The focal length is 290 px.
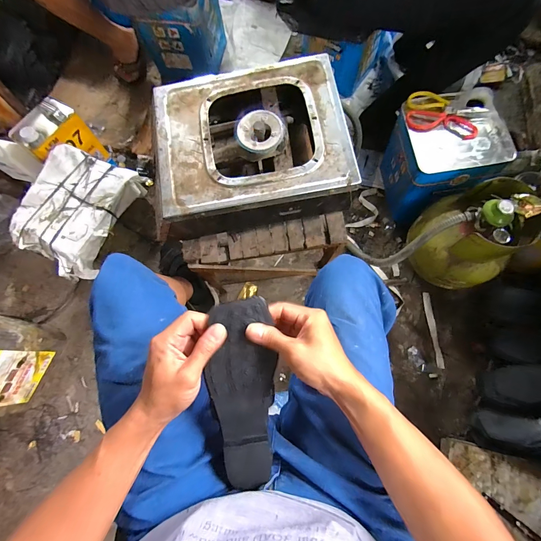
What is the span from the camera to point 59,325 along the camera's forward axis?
0.935m

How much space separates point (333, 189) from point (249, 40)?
1.100 metres

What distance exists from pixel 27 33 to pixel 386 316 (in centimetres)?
157.5

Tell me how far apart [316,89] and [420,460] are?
58.1 centimetres

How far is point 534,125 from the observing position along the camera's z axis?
3.117 ft

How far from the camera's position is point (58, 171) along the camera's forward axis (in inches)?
31.05

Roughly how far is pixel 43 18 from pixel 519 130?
5.835 feet

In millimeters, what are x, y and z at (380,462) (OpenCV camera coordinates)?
(121, 209, 301)

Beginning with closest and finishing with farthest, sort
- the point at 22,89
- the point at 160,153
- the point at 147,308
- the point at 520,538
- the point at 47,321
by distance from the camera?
1. the point at 147,308
2. the point at 160,153
3. the point at 520,538
4. the point at 47,321
5. the point at 22,89

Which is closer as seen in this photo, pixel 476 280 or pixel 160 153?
pixel 160 153

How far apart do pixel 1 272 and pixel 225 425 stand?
1.062 metres

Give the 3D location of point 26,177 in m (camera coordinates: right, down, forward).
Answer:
(-0.827, -0.315, 1.017)

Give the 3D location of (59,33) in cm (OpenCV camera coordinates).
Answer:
(-83.5, -94.0, 120.3)

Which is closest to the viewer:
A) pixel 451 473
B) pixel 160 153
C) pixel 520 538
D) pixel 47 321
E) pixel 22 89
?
pixel 451 473

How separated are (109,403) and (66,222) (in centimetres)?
53.7

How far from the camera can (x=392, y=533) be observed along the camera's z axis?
1.088 feet

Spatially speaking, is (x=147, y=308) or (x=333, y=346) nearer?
(x=333, y=346)

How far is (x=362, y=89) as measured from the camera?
112.2 cm

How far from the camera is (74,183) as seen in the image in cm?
76.6

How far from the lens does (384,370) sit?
39.0 cm

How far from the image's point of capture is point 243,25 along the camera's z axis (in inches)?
48.74

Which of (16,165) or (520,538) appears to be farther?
(16,165)

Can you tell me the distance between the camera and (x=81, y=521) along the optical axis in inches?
10.68
